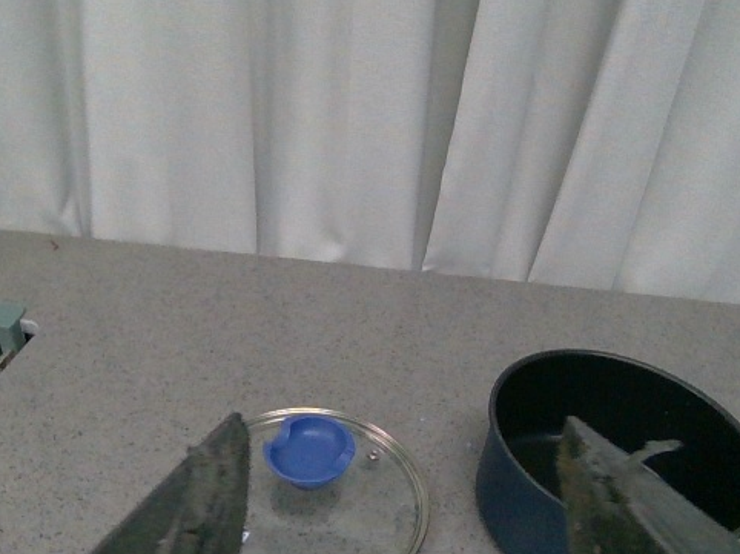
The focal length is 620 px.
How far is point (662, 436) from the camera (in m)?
0.447
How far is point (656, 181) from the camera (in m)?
0.655
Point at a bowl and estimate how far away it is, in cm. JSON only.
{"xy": [312, 450], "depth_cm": 41.3}
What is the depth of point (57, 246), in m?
0.729
